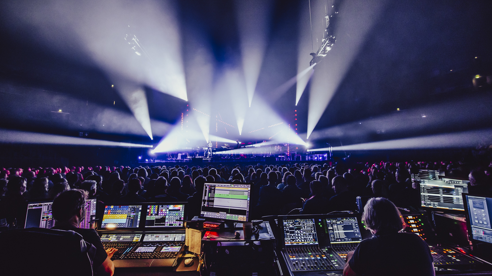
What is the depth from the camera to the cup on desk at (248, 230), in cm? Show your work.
Opposite edges: (247, 222), (247, 240)
Real span across the view ≈ 18.6 cm
Apparent span = 240 - 222 = 18 px
Focal length ≈ 210 px
Distance = focal length · real span / apparent span = 210 · 18.6 / 18 = 217.0 cm
